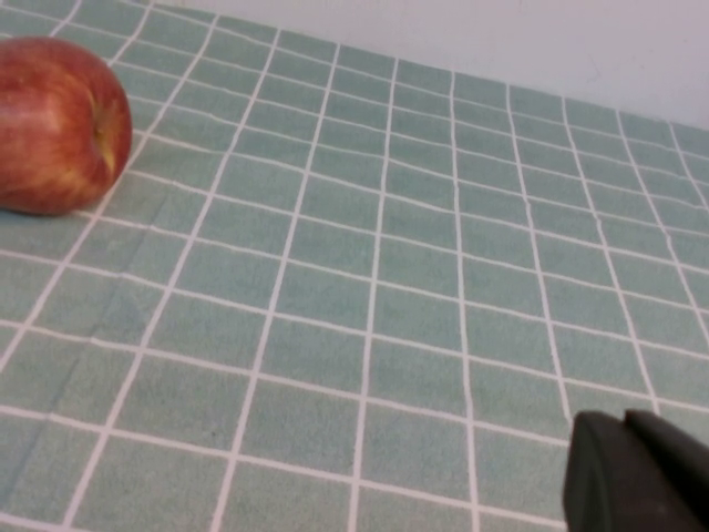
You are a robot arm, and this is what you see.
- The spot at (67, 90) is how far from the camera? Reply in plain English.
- The spot at (67, 90) sits 30.3 cm from the camera.
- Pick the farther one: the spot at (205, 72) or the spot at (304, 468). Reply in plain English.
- Looking at the spot at (205, 72) and the spot at (304, 468), the one further back is the spot at (205, 72).
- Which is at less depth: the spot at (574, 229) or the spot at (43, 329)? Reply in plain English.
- Between the spot at (574, 229) and the spot at (43, 329), the lens is nearest to the spot at (43, 329).
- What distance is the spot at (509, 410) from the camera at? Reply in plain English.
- The distance from the camera to the spot at (509, 410) is 32.5 cm.
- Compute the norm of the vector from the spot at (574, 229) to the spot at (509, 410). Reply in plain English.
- Taking depth into account, the spot at (574, 229) and the spot at (509, 410) are 16.8 cm apart.
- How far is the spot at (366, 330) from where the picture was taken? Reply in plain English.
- Looking through the camera, the spot at (366, 330) is about 33.8 cm away.
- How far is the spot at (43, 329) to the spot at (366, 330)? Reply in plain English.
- The Euclidean distance from the spot at (43, 329) to the spot at (366, 330) measures 14.9 cm.
